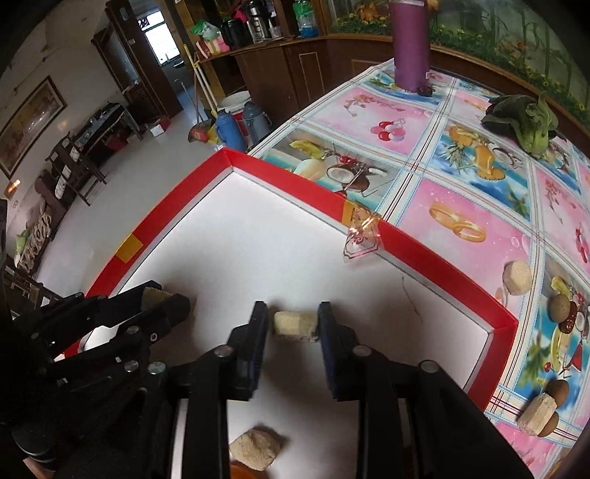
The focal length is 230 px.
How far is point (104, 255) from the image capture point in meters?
1.41

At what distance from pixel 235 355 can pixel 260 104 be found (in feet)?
5.49

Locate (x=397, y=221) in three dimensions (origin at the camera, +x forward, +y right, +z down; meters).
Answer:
(0.156, 0.078, -0.021)

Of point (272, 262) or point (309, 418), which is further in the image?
point (272, 262)

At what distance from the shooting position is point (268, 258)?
0.15 m

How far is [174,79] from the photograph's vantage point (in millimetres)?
2696

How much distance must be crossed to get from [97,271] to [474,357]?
6.940 feet

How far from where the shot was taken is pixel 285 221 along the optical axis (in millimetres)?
164

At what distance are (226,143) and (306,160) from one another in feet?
4.84

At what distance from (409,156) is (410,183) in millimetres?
40

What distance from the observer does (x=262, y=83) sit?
3.826ft

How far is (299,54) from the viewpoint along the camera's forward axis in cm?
89.7

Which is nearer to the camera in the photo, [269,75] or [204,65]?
[269,75]

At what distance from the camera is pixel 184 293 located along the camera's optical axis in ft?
0.49

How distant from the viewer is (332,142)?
212 mm

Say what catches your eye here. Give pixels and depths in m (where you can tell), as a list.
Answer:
- purple bottle (411, 43)
- cream block (295, 326): 0.106 m
- leafy green vegetable (523, 118)

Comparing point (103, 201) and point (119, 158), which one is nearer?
point (103, 201)

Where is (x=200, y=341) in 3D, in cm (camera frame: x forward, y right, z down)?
(13.0, -6.0, 6.0)
